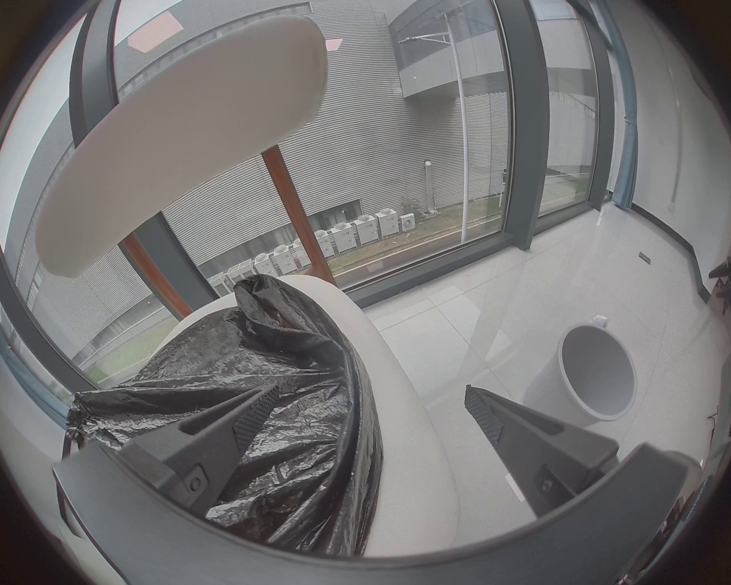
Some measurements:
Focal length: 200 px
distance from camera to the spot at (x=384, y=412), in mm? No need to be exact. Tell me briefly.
Along the camera's viewing axis, the spot at (x=384, y=412) is 126 millimeters out.
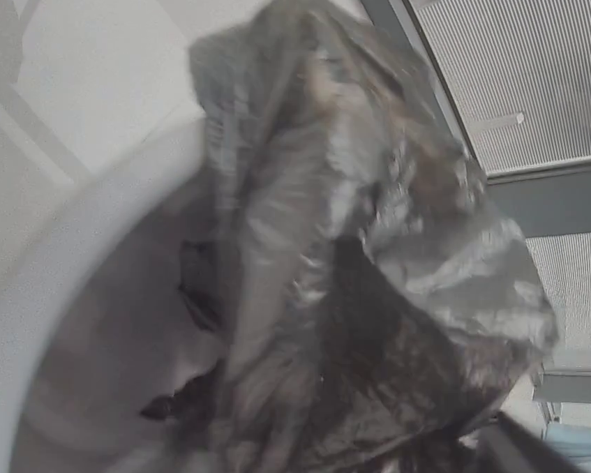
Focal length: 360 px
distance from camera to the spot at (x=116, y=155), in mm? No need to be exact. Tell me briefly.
Along the camera's viewing axis, the spot at (x=116, y=155) is 283 millimeters out.
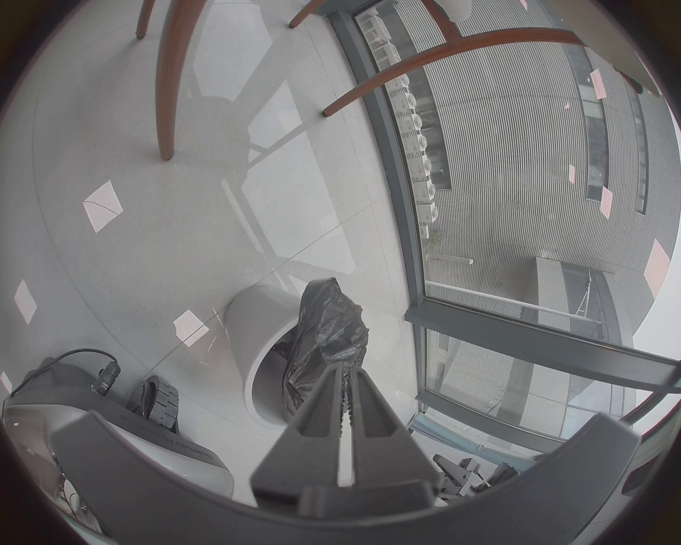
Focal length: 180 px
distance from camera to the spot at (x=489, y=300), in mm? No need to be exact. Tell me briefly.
Along the camera's viewing axis, the spot at (x=489, y=300) is 734 millimeters out.
